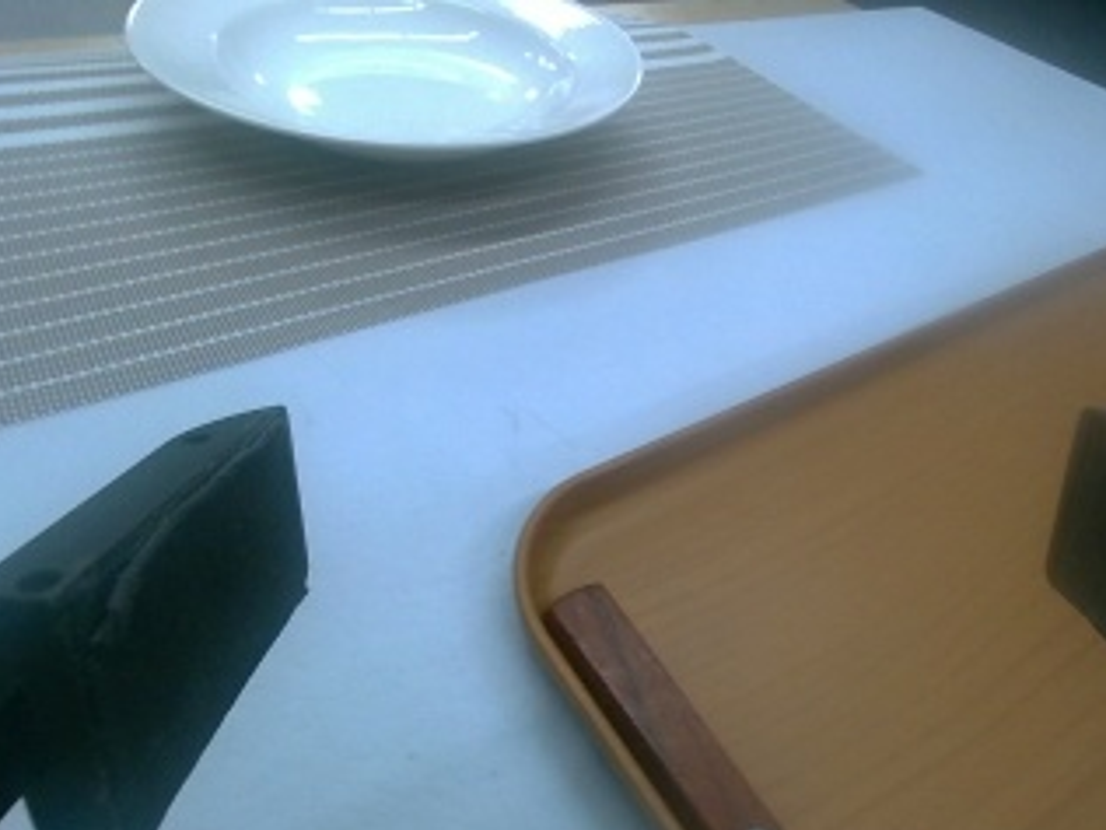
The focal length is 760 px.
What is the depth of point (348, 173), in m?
0.307
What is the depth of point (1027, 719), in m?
0.180
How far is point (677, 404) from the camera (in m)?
0.242
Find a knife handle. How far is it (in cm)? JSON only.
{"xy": [659, 716], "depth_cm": 15.7}
